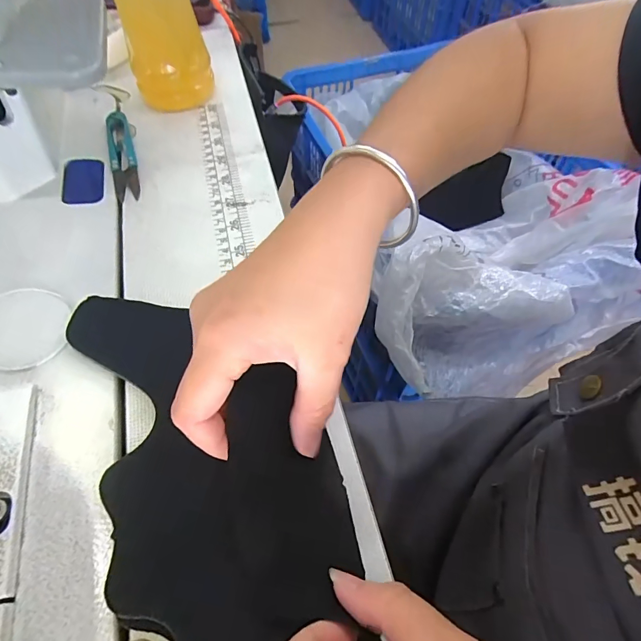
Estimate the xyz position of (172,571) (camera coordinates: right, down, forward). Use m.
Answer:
(-0.064, 0.108, 0.172)

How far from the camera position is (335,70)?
0.77m

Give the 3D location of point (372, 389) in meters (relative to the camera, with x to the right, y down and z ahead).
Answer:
(0.106, 0.141, 0.821)

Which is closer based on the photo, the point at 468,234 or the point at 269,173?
the point at 269,173

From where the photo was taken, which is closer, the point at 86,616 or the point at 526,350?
the point at 86,616

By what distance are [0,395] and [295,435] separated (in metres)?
0.15

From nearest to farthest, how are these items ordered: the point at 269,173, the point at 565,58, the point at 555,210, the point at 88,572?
the point at 88,572, the point at 565,58, the point at 269,173, the point at 555,210

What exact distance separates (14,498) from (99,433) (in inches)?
1.66

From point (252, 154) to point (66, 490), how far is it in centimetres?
27.1

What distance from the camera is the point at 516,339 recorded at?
1.818 feet

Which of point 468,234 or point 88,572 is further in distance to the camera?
point 468,234

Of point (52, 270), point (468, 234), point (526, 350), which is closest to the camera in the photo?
point (52, 270)

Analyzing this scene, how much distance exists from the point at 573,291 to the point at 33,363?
0.51 metres

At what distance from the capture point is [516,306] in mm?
445

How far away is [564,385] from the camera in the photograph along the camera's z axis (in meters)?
0.25

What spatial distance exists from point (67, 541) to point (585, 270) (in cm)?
54.0

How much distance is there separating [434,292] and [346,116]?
47.7cm

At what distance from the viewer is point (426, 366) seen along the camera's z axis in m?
0.53

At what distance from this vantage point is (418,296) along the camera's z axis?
45.8 centimetres

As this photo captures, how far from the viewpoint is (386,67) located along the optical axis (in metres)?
0.81

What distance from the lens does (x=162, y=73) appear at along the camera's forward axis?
345 millimetres

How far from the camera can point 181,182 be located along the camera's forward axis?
0.32m

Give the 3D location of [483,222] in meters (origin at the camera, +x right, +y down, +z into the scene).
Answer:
(0.310, -0.186, 0.759)
